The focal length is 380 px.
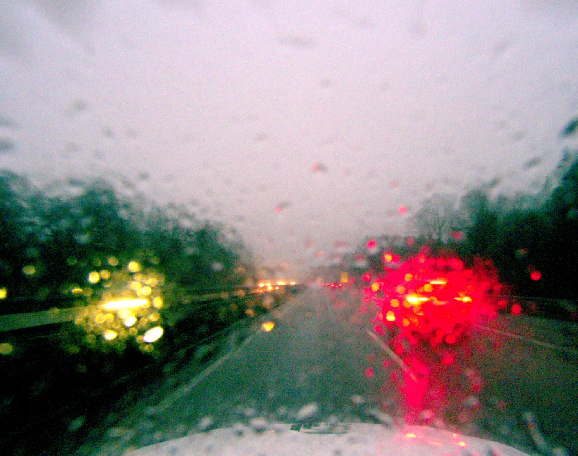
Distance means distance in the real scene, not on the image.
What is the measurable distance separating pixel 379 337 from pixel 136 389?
6.32 meters

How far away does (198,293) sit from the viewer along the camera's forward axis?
12.3 metres

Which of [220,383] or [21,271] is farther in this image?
[21,271]

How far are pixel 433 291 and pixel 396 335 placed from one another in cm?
184

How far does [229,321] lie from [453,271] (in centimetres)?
788

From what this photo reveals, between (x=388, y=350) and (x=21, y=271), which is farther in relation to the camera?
(x=21, y=271)

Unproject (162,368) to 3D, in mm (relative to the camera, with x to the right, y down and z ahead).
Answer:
(-2336, 2550, 6849)

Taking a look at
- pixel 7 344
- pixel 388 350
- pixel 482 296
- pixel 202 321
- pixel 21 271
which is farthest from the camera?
pixel 21 271

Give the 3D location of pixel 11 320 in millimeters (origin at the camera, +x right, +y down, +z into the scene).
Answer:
(-3530, 1175, 4957)

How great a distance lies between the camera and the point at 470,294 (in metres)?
8.56

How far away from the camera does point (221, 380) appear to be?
580 centimetres

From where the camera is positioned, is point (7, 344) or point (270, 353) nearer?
point (7, 344)

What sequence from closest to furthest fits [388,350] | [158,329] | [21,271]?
[388,350] < [158,329] < [21,271]

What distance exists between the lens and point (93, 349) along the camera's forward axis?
25.3 feet

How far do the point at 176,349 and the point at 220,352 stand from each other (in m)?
0.93

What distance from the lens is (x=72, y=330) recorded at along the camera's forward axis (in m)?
5.80

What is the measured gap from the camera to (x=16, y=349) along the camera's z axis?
4772 millimetres

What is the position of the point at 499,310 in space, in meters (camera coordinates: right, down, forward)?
(4.93, 1.87, 8.30)

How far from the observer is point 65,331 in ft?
19.9

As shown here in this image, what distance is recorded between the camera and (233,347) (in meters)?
8.64

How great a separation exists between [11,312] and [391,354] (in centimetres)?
629

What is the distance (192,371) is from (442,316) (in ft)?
18.7

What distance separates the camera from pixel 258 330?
38.8 ft
